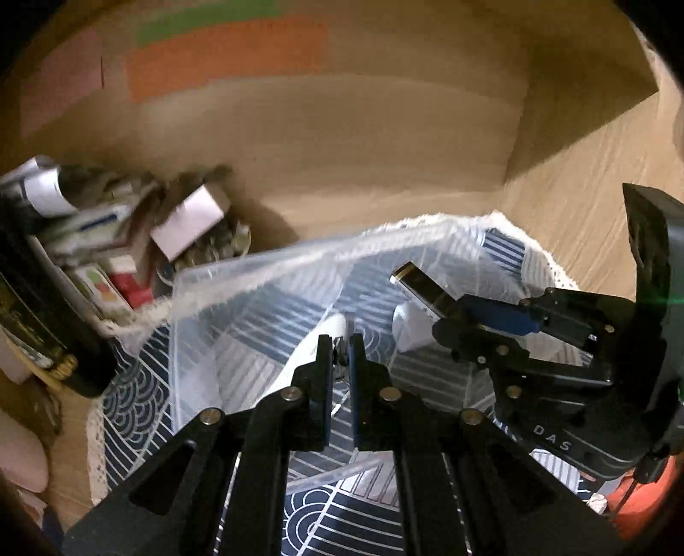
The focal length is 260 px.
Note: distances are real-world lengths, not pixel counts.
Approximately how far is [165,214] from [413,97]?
0.293 metres

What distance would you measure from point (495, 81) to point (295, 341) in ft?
1.367

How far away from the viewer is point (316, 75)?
0.206 m

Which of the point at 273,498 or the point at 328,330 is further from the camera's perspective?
the point at 328,330

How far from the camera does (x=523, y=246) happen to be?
1.042ft

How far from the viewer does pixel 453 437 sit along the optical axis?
0.204ft

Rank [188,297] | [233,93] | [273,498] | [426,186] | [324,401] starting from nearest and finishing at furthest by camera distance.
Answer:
[273,498]
[324,401]
[188,297]
[233,93]
[426,186]

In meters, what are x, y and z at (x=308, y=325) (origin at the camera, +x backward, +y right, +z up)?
(-0.237, -0.031, -0.045)

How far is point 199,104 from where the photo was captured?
7.41 inches

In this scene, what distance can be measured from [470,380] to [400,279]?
0.410 feet

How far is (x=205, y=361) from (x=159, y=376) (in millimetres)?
48

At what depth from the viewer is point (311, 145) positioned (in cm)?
26.4

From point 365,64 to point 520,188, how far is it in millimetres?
311

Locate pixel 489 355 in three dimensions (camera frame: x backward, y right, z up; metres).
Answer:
(-0.116, 0.077, -0.041)

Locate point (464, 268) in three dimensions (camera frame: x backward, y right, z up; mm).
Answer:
(-239, 121, 8)

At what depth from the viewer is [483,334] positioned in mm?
124

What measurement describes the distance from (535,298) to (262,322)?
22.6 centimetres

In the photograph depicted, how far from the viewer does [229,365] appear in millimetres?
202

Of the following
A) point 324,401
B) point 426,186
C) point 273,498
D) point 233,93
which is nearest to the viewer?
point 273,498

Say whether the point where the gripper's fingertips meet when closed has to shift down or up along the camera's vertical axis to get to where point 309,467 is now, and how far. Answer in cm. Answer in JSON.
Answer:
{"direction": "down", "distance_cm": 10.0}

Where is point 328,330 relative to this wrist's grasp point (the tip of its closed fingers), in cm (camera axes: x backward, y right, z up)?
(-7.9, -1.0, -0.8)

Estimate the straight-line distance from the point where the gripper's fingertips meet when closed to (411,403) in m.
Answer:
0.062

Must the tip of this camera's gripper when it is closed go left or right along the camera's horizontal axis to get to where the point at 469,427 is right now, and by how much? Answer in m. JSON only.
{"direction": "right", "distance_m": 0.038}

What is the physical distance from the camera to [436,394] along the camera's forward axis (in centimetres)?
19.5

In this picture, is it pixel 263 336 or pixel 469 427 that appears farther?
pixel 263 336

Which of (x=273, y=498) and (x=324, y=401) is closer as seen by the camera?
(x=273, y=498)

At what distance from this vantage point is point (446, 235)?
0.827ft
